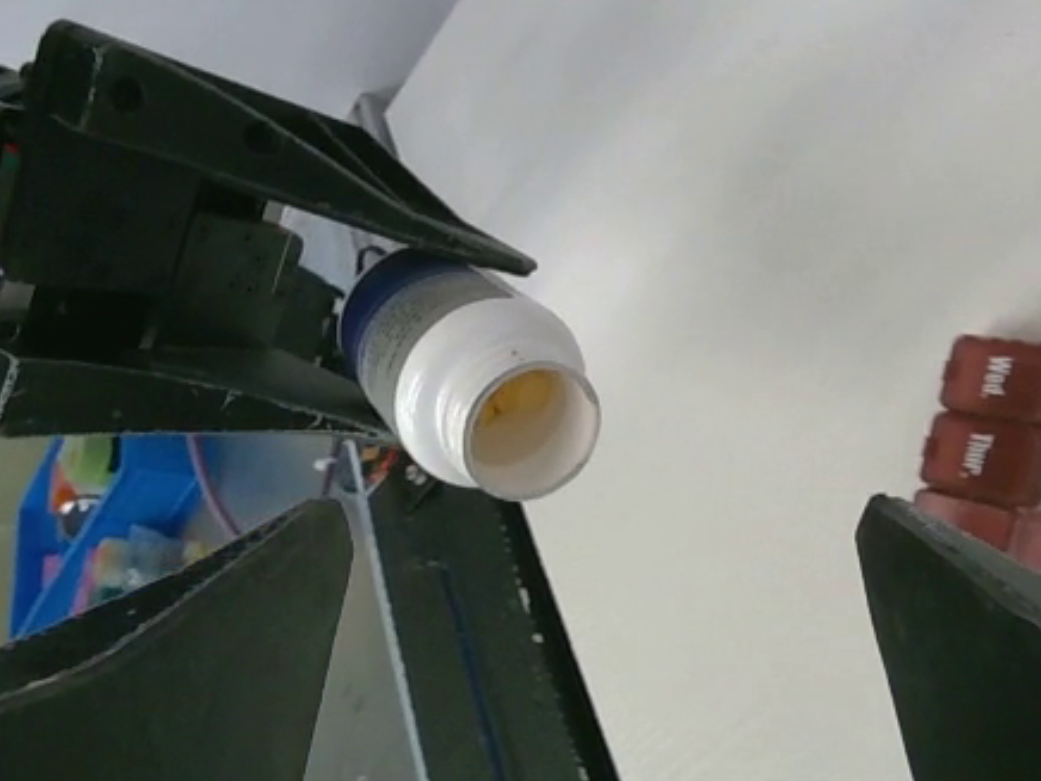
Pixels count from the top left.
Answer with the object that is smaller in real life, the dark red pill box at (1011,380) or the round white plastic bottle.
dark red pill box

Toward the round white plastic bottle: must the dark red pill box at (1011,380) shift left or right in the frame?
left

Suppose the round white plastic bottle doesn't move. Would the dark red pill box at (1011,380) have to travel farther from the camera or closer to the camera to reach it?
closer

